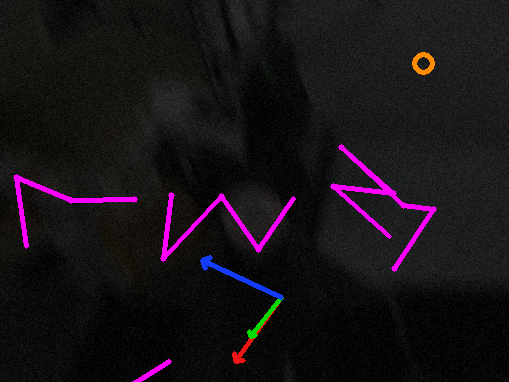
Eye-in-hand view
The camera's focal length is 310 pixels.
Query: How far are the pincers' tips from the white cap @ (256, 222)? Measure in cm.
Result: 1.3 cm
